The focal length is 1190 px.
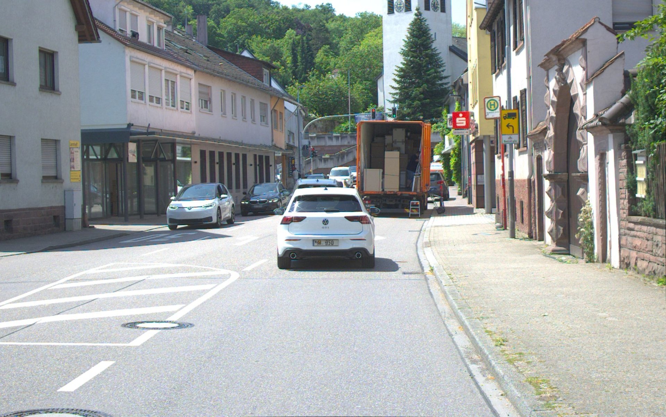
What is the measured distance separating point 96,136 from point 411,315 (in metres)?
34.5

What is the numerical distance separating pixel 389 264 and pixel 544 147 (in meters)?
7.56

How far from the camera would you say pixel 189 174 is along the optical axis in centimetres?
5395

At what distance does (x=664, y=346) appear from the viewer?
10.2 meters

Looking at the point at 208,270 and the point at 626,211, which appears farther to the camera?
the point at 208,270

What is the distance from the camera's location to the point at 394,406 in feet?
27.2

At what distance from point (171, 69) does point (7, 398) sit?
43.5 metres

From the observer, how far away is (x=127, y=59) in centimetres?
4645

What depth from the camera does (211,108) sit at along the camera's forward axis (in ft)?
192

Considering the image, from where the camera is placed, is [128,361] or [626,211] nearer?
[128,361]

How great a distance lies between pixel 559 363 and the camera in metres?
9.52

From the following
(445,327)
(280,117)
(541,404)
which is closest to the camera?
(541,404)

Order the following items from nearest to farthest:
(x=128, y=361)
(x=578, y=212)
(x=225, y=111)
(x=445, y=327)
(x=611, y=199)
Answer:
(x=128, y=361) < (x=445, y=327) < (x=611, y=199) < (x=578, y=212) < (x=225, y=111)

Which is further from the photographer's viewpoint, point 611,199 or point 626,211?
point 611,199

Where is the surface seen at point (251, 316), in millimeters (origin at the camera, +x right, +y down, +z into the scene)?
(-917, 1284, 13766)

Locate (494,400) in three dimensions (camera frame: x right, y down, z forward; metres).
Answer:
(1.17, 1.39, 8.47)

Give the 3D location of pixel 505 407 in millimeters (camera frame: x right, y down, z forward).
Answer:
(1208, 1395, 8225)

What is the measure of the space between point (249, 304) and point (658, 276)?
5.58 metres

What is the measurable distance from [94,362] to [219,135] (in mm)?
49745

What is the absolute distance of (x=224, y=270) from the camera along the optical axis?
67.1 ft

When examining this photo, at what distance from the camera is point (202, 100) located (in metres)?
56.0

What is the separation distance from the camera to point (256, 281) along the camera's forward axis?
18504 mm

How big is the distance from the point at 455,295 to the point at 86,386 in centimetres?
752
